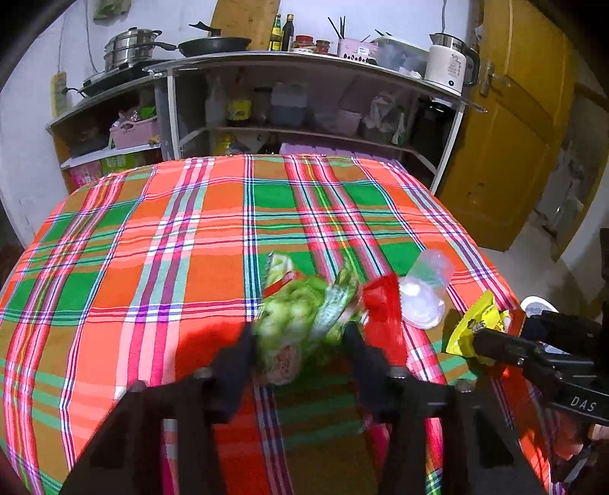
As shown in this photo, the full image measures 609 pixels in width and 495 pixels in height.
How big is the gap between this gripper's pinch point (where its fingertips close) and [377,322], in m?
0.051

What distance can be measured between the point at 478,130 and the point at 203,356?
1.172 metres

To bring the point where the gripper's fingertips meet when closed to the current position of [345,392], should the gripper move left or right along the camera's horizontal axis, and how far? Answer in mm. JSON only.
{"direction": "right", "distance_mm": 24}

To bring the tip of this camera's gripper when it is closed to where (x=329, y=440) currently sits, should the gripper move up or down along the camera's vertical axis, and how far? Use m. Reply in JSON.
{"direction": "down", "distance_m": 0.054}

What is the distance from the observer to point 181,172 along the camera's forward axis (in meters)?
0.254

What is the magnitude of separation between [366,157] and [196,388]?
1053mm

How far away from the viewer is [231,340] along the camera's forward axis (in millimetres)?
127

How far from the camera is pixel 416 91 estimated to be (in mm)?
819

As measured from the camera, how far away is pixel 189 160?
274mm

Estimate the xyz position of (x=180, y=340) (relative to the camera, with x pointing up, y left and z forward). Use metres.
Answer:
(-0.044, 0.072, 0.121)

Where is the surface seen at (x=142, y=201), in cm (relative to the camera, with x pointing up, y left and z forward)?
(7.4, 18.3, 21.6)

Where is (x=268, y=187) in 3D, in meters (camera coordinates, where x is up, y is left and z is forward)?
(0.088, 0.037, 0.249)

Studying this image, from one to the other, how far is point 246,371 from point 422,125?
4.081ft

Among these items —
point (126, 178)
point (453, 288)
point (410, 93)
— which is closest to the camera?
point (453, 288)

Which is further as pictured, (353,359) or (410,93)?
(410,93)

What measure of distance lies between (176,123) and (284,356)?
87.2 centimetres

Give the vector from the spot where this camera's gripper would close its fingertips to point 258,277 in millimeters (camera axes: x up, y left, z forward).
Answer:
(27, 31, 34)

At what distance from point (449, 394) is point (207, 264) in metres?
0.167

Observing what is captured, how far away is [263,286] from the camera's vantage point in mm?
156

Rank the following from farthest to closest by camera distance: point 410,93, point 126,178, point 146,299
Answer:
point 410,93, point 126,178, point 146,299

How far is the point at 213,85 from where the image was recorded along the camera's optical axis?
73.1cm

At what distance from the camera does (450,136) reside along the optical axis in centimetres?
63.1

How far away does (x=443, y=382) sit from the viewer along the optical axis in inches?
4.66

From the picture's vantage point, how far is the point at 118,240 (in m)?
0.173

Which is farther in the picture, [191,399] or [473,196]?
[473,196]

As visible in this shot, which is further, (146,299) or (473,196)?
(473,196)

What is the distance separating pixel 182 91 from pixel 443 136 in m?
1.133
